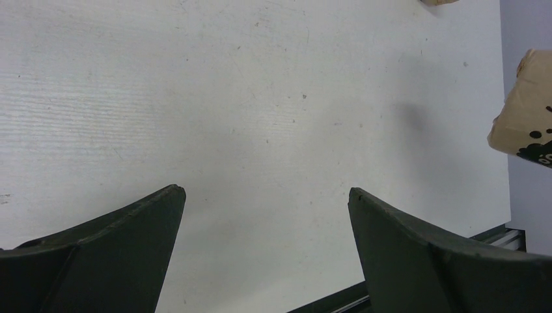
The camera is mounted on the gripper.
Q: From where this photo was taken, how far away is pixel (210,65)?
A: 0.248 metres
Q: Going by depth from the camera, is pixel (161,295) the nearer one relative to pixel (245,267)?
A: yes
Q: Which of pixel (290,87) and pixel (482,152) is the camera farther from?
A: pixel (482,152)
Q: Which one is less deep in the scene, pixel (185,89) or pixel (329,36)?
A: pixel (185,89)
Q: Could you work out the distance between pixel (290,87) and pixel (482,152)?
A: 0.465 metres
